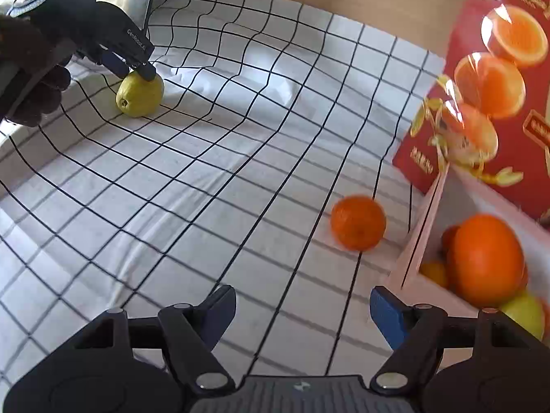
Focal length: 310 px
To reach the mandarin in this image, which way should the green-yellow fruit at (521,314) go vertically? up
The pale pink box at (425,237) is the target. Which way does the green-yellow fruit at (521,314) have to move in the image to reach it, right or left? left
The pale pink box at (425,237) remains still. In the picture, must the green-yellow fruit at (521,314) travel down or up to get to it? up
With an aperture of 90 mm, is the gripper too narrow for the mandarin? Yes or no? no
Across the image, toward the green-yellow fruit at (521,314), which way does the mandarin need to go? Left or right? right
